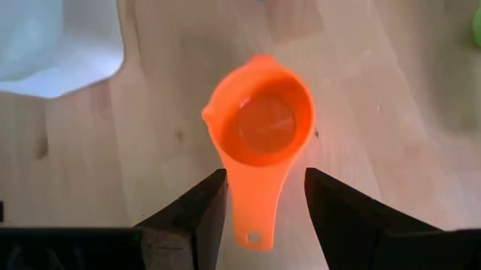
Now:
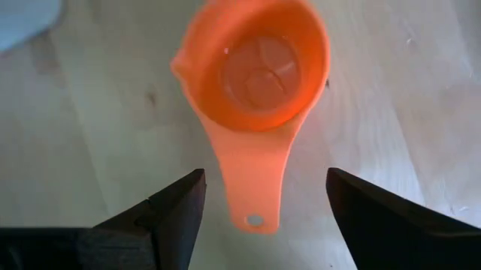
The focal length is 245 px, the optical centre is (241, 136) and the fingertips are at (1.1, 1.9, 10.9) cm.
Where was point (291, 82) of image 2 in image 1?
[288, 131]
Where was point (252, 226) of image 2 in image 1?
[251, 243]
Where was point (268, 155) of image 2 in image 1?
[268, 184]
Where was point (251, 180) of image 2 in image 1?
[253, 203]
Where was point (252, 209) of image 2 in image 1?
[252, 228]
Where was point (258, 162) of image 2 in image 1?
[259, 189]
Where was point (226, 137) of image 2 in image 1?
[238, 169]
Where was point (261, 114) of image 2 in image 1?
[264, 153]
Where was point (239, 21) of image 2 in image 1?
[252, 87]
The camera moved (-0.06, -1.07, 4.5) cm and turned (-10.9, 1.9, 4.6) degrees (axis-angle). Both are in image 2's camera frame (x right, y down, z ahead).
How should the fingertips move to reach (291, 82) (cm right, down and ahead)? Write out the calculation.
Same point in image 1: (288, 131)
Lens distortion: small, but there's too little parallax to triangulate reliably
Estimated depth ~ 15.2 cm
Right of the camera = (x - centre x) * depth / focal length = (291 - 241) * 15.2 / 245 = 3.1 cm
Down from the camera = (y - centre y) * depth / focal length = (82 - 136) * 15.2 / 245 = -3.4 cm
Offset = (right, down, depth) - fingertips = (3.1, -3.4, 15.2) - (1.1, 1.9, 10.9) = (2.0, -5.3, 4.3) cm
Between the fingers? no
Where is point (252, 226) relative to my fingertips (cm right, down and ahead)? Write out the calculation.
Same point in image 1: (251, 243)
Lens distortion: small
Without the rotation = (251, 243) rotated by (10.9, -1.9, -4.6) degrees = (249, 190)
Disparity in y = 190 - 226 = -36 px
Pixels from centre = 190 - 136 = 54 px
Depth = (focal length * move down - pixels from centre * move ahead) / disparity = (245 * (-1.07) - 54 * 4.5) / (-36) = (-262.15 - 243) / (-36) = -505.15 / (-36) = 14.0 cm
Right of the camera = (x - centre x) * depth / focal length = (252 - 241) * 14.0 / 245 = 0.6 cm
Down from the camera = (y - centre y) * depth / focal length = (226 - 136) * 14.0 / 245 = 5.1 cm
Offset = (right, down, depth) - fingertips = (0.6, 5.1, 14.0) - (1.1, 1.9, 10.9) = (-0.5, 3.2, 3.1) cm
Between the fingers? no
